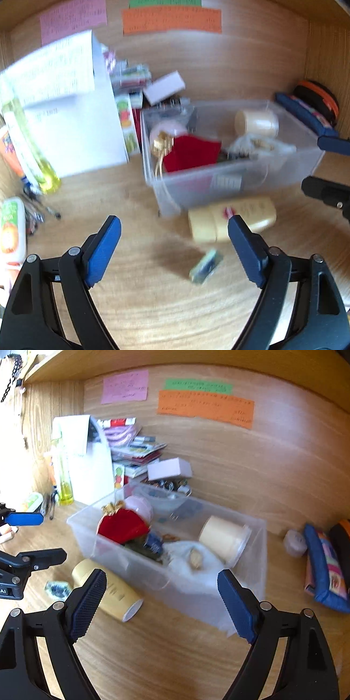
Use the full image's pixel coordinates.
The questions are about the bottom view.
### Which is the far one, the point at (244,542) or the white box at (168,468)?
Probably the white box at (168,468).

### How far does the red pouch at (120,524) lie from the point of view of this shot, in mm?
It's about 232 millimetres away.

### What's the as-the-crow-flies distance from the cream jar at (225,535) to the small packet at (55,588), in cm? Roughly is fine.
24 centimetres

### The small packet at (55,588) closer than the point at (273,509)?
Yes

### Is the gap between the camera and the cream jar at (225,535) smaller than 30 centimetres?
Yes

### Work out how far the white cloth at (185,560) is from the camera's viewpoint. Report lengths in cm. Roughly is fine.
21 centimetres or so.

